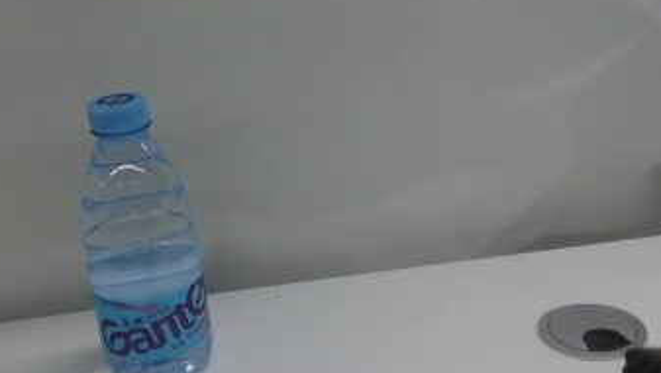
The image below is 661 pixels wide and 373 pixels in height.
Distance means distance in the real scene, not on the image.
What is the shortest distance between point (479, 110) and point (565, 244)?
0.432 feet

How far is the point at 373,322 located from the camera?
558mm

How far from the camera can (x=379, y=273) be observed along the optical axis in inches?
24.60

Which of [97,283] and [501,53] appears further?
[501,53]

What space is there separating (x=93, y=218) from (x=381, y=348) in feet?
0.61

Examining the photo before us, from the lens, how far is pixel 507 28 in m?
0.61

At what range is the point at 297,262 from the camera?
640mm

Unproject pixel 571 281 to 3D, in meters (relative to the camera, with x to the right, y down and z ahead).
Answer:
(0.152, 0.061, 0.597)

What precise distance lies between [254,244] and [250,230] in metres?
0.01

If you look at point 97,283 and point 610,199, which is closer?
point 97,283

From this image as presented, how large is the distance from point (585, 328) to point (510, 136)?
6.33 inches

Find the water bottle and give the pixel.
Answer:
(146, 250)

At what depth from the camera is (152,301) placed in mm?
478

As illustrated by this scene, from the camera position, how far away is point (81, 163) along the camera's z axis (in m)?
0.58

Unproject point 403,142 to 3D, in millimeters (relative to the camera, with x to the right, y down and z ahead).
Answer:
(49, -30, 624)

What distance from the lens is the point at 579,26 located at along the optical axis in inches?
24.54

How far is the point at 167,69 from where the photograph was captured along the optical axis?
57.0 cm
